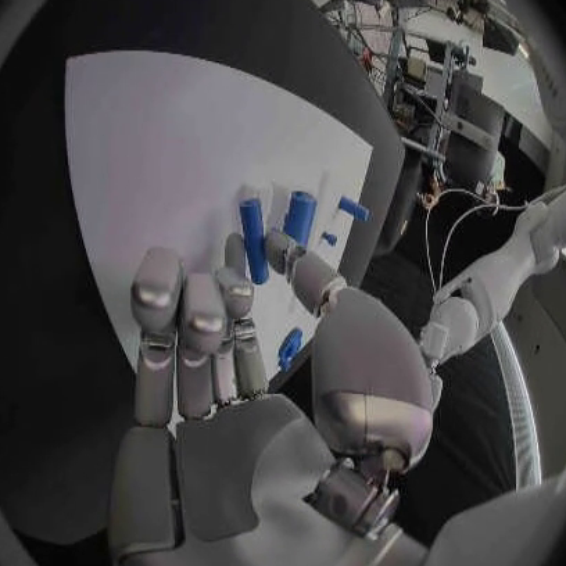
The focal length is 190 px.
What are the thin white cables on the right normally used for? Cables like these normally carry power or signals between devices.
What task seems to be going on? A robot hand seems to be picking up a part from a white surface.
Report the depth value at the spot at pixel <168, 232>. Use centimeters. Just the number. 10
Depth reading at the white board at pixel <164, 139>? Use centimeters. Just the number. 8
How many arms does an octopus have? An octopus has eight arms.
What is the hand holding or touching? It seems to be pinching a blue cylindrical rod between its thumb and a finger.
